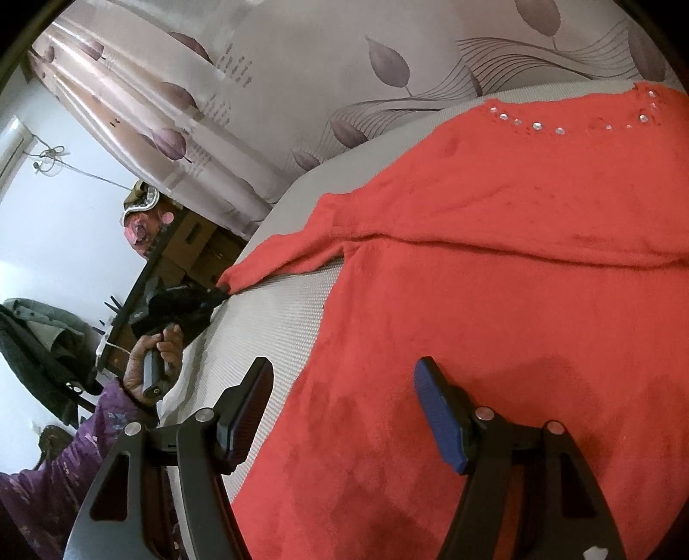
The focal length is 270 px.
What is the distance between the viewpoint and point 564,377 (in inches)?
3.15

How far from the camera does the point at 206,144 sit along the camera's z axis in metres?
0.57

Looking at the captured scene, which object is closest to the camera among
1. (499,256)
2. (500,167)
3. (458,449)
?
(458,449)

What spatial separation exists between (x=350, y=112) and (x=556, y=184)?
385mm

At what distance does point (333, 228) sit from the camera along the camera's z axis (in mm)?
261

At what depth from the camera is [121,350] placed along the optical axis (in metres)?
0.88

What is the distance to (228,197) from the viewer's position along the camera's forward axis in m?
0.76

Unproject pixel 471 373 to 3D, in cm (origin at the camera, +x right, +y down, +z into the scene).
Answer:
(6.1, 4.0, 11.4)

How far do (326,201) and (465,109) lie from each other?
9.14 inches

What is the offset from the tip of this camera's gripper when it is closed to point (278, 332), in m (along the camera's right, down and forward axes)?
(-0.066, 0.005, 0.128)

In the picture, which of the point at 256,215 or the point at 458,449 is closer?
the point at 458,449

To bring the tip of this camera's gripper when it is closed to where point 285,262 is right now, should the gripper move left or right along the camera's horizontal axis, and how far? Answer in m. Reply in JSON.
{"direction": "left", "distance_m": 0.070}

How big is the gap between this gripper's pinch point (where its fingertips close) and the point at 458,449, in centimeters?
7.4

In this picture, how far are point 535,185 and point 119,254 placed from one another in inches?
65.78

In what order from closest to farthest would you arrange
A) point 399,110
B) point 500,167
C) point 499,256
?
1. point 499,256
2. point 500,167
3. point 399,110

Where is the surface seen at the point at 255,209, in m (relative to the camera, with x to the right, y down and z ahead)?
(-0.279, -0.258, 0.777)

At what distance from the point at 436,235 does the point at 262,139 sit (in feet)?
1.75

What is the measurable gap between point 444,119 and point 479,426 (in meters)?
0.37

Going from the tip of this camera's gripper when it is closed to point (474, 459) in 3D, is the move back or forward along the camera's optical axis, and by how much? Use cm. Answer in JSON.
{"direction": "back", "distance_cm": 7.0}

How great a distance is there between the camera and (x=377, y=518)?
9.9 centimetres

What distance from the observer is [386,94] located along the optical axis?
33.6 cm

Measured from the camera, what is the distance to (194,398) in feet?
1.06

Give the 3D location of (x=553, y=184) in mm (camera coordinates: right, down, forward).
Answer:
(140, -72, 126)

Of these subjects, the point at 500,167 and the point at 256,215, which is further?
the point at 256,215

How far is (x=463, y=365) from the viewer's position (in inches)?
4.66

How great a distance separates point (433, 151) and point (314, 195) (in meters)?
0.25

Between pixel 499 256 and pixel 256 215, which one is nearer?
pixel 499 256
